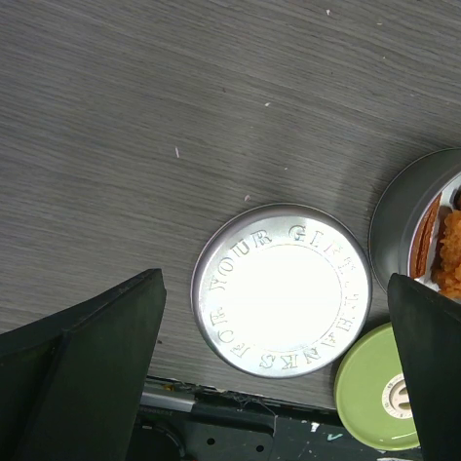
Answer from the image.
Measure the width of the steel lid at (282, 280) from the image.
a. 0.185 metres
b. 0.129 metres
b. 0.129 metres

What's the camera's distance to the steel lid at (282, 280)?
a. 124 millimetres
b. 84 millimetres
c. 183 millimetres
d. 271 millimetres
d. 271 millimetres

